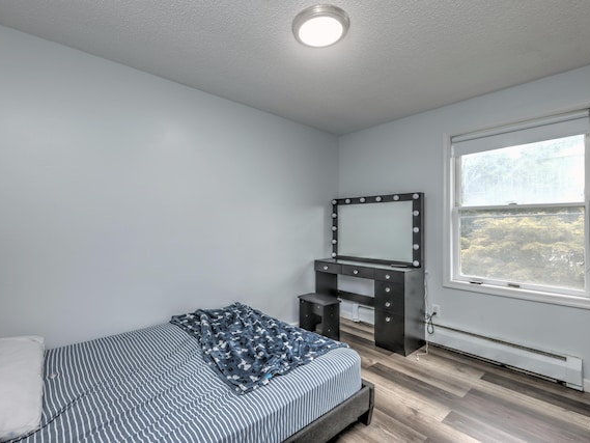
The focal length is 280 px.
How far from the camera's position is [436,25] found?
5.69 ft

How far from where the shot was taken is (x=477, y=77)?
235cm

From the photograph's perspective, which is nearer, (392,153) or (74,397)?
(74,397)

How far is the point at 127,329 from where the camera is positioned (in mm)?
2306

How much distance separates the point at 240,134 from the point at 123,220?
55.9 inches

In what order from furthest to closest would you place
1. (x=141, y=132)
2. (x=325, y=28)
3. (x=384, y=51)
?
(x=141, y=132) > (x=384, y=51) > (x=325, y=28)

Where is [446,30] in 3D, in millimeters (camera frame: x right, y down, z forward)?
(982, -1234, 1776)

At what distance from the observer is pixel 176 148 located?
102 inches

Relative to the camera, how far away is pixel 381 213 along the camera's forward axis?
11.3ft

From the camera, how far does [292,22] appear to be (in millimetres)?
1724

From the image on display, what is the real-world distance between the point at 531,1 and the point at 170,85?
2662 millimetres

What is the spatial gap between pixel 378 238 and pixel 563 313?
178cm

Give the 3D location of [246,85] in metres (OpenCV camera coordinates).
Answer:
(-0.45, -1.26, 2.60)

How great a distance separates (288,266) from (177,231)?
54.9 inches

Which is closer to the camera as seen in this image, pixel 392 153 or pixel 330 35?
pixel 330 35

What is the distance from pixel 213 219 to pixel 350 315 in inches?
90.3

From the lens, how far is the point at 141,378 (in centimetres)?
160

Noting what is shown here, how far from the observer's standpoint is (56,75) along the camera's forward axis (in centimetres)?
205

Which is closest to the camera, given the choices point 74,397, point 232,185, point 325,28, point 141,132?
point 74,397

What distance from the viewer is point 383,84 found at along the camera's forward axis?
2.51 meters

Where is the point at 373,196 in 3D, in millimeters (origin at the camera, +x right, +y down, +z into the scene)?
(1012, -316, 3537)

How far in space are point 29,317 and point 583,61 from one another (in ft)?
14.6

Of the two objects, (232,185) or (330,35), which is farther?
(232,185)
